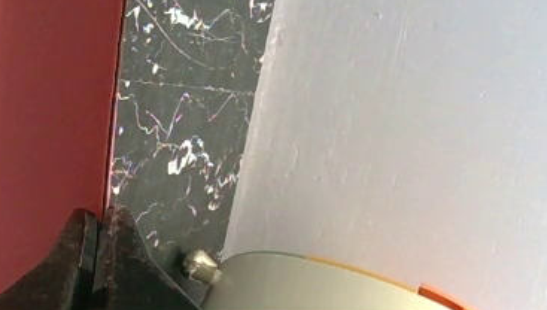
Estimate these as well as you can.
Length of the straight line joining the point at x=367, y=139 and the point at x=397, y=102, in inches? roughly 1.7 in
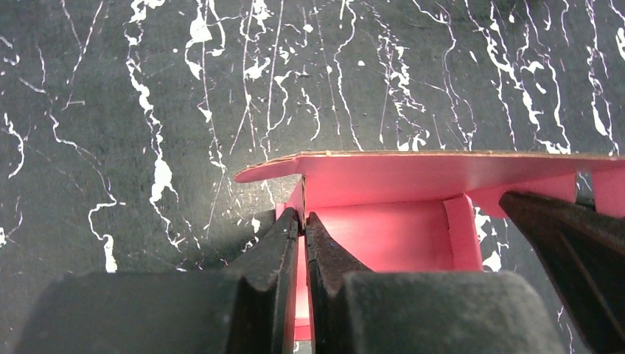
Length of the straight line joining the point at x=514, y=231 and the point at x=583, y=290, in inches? roughly 4.9 in
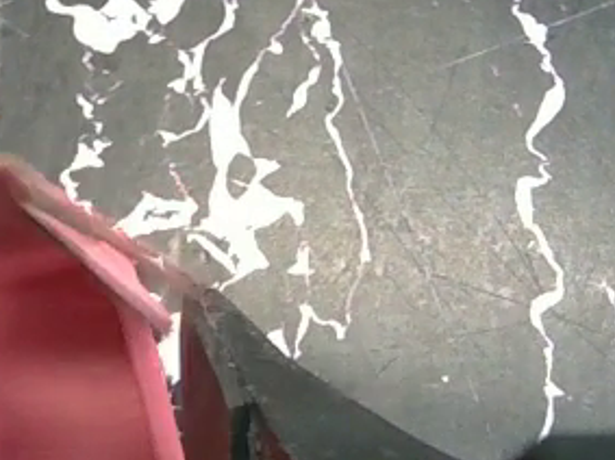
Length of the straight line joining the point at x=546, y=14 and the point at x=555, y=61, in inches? roughly 0.4 in
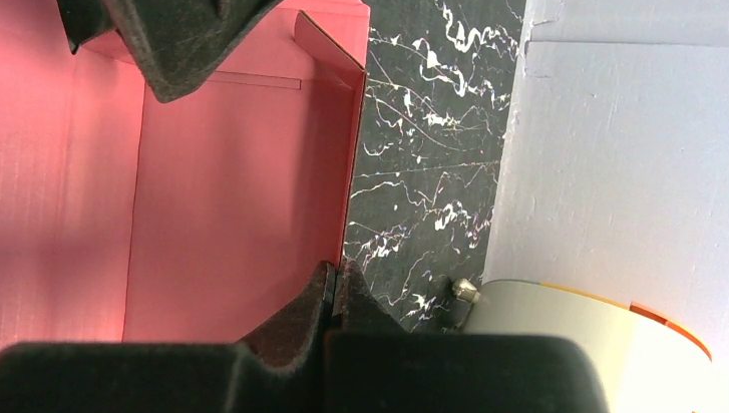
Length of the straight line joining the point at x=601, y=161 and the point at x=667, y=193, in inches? roughly 3.2 in
